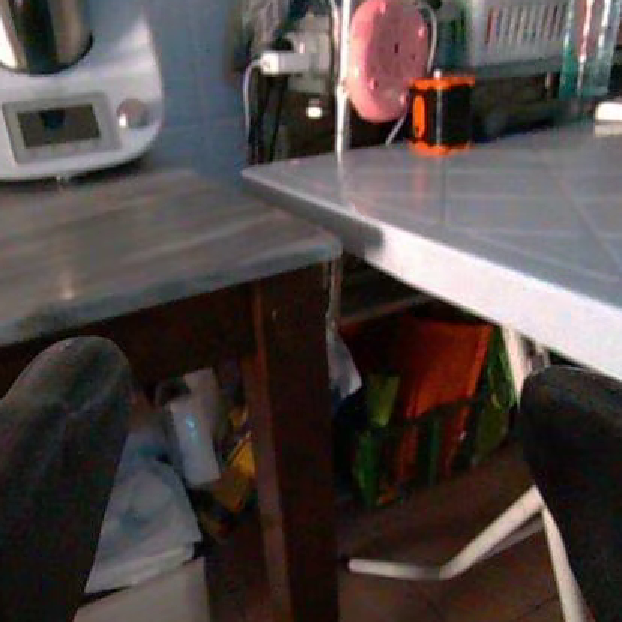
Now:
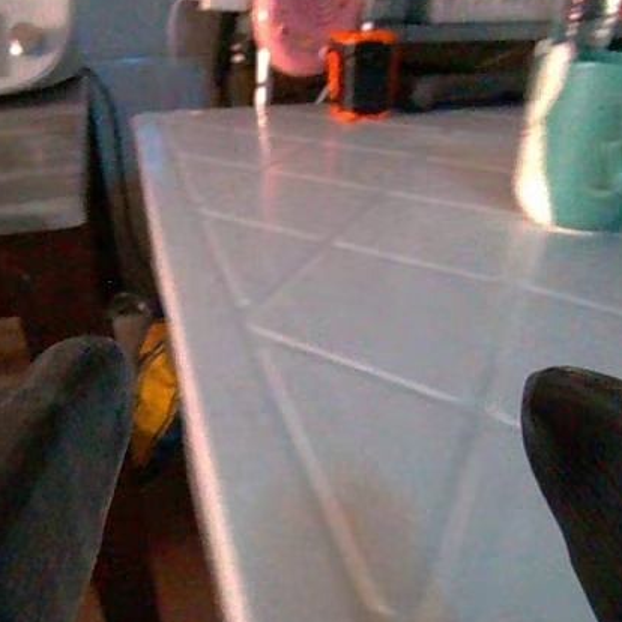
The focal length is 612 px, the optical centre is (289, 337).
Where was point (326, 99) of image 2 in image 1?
[400, 139]
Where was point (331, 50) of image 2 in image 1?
[414, 96]
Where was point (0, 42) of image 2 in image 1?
[108, 118]
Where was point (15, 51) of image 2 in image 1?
[123, 125]
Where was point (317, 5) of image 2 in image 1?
[396, 59]
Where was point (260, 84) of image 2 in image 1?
[339, 133]
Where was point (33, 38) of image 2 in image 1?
[138, 112]
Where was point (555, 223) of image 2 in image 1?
out of view
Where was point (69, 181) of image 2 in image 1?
[298, 223]
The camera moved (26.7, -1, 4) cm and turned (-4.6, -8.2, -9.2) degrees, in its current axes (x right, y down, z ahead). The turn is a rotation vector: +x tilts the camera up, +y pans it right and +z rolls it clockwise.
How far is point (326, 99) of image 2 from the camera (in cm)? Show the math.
In image 1: (400, 139)
Lens distortion: small
Corrected for the turn = (400, 139) rotated by (4.6, 8.2, 9.2) degrees = (535, 103)
Shift in x = 535 - 326 = 209 px
Pixels from centre = 535 - 289 = 246 px
Depth = (focal length * move right - pixels from centre * move ahead) / shift = (612 * 26.7 - 246 * 4) / 209 = (16340.4 - 984) / 209 = 15356.4 / 209 = 73.5 cm
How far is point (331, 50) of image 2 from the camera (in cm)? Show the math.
In image 1: (414, 96)
Lens distortion: small
Corrected for the turn = (414, 96) rotated by (4.6, 8.2, 9.2) degrees = (560, 57)
Shift in x = 560 - 331 = 229 px
Pixels from centre = 560 - 289 = 271 px
Depth = (focal length * move right - pixels from centre * move ahead) / shift = (612 * 26.7 - 271 * 4) / 229 = (16340.4 - 1084) / 229 = 15256.4 / 229 = 66.6 cm
